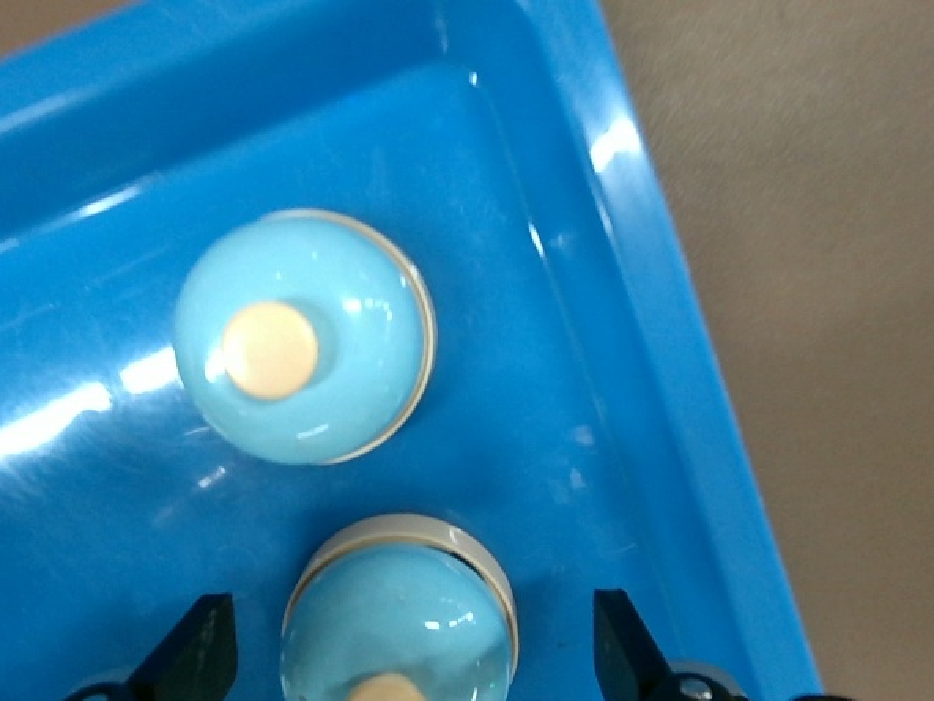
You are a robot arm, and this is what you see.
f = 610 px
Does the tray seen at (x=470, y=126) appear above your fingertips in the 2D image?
yes
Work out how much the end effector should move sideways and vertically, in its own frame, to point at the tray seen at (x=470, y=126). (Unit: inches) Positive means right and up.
+0.6, +4.9
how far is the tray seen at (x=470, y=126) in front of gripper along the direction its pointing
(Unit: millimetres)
6
